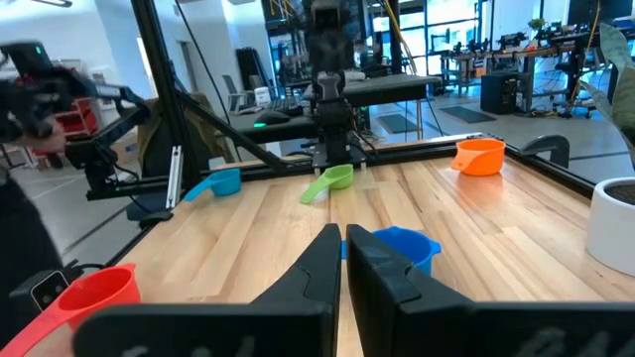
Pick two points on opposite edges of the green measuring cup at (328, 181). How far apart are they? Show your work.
True span ~ 11.2 cm
Edges: (303, 192), (353, 171)
Span in pixels = sqrt((353 - 303)**2 + (192 - 171)**2) = 54 px
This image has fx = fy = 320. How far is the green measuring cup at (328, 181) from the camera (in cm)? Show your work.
Depth = focal length * true span / span in pixels = 320 * 11.2 / 54 = 66.4 cm
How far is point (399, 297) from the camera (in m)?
0.061
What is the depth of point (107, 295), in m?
0.372
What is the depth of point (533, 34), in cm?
478.1
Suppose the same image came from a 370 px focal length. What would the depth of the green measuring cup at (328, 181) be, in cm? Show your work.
Depth = focal length * true span / span in pixels = 370 * 11.2 / 54 = 76.7 cm
